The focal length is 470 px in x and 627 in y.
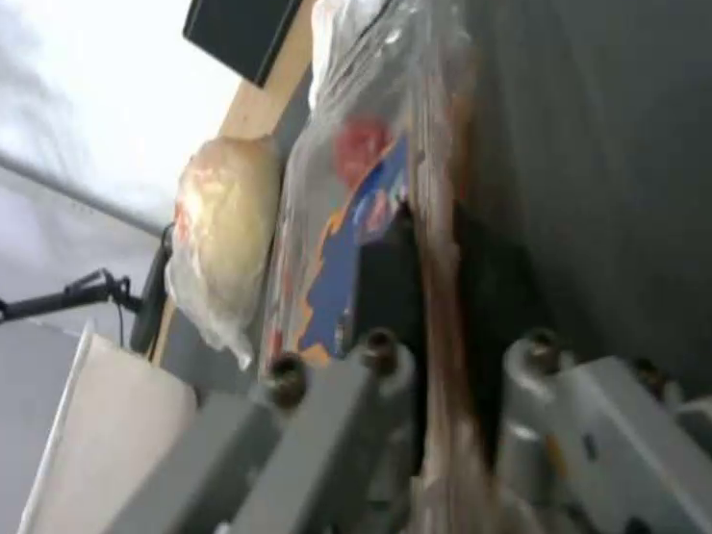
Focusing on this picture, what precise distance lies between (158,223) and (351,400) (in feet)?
3.30

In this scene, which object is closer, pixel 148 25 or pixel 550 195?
pixel 550 195

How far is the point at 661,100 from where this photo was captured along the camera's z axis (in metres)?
0.11

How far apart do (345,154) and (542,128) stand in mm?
72

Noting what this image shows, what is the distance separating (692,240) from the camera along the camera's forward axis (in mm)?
99

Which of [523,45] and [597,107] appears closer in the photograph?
[597,107]

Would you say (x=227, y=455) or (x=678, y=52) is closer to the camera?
(x=227, y=455)

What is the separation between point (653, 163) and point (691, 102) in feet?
0.04

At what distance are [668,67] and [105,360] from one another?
0.36 m

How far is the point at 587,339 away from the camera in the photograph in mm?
116

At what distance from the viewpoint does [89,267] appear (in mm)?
1035

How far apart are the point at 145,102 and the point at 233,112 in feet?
0.55

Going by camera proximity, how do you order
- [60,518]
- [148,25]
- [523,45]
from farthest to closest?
[148,25]
[60,518]
[523,45]

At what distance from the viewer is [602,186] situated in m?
0.12

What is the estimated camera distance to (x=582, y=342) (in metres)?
0.12

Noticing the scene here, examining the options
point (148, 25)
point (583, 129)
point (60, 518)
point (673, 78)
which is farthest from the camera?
point (148, 25)

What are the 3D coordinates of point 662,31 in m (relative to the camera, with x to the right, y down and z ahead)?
(0.082, -0.047, 0.117)

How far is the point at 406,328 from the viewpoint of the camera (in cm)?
9.8

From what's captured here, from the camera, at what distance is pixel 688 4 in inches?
4.43

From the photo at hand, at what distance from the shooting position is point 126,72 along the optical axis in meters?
0.76

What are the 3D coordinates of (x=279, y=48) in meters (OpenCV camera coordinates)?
(-0.084, -0.182, 0.522)

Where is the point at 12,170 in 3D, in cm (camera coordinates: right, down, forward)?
(-62.1, -13.2, 89.5)

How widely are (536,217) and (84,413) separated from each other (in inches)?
11.90
